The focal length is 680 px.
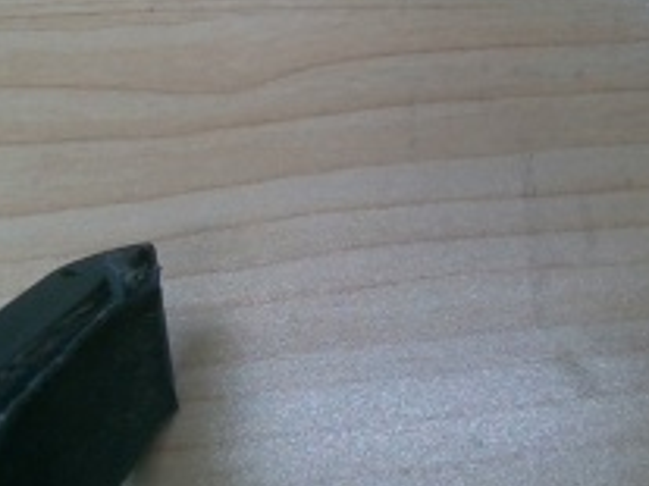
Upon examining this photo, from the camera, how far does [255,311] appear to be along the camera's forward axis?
118 millimetres

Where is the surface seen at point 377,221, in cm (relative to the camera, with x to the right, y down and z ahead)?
(1.0, -0.4, 12.1)

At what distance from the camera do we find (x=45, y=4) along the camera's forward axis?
155 mm

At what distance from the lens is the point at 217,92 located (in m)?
0.138

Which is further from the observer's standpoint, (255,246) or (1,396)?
(255,246)

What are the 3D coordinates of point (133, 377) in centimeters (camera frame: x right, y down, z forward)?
(-2.4, 1.7, 9.1)

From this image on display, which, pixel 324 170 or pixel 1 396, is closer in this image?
pixel 1 396

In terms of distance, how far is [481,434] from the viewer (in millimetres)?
103

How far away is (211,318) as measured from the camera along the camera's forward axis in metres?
0.118

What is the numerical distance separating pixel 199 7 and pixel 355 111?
44 millimetres

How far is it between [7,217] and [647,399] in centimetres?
11.5

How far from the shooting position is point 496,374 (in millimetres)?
106

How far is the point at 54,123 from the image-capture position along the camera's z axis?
0.459 ft

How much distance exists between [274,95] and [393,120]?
24 millimetres

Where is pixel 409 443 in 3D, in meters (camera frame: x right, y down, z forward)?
(0.013, 0.031, 0.104)

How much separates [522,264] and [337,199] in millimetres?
35

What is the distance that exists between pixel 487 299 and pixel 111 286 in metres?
0.059

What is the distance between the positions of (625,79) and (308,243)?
0.070 meters

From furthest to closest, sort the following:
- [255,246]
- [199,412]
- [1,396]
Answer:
[255,246] → [199,412] → [1,396]

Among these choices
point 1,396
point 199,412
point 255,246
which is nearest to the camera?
point 1,396

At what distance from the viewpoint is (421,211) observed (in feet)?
0.398

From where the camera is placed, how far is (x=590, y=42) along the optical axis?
133 mm
